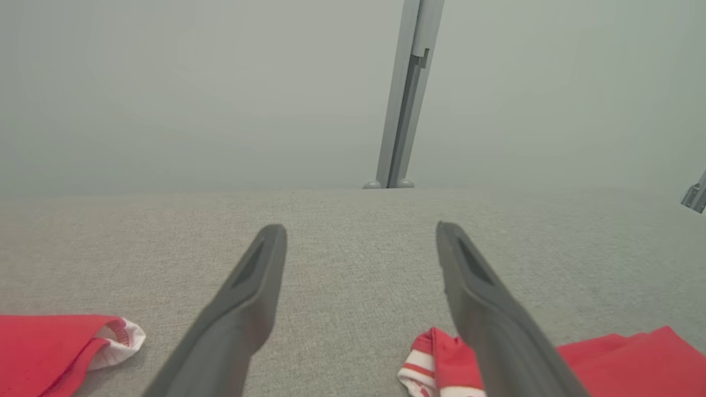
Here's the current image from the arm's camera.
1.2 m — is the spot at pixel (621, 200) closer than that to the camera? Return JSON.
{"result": true}
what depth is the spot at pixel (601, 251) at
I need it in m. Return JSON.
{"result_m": 0.366}
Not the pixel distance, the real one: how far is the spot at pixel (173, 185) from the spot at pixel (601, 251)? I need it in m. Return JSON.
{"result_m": 0.633}
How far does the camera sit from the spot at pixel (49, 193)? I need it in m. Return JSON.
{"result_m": 0.609}
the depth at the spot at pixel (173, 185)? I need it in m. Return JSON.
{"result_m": 0.667}
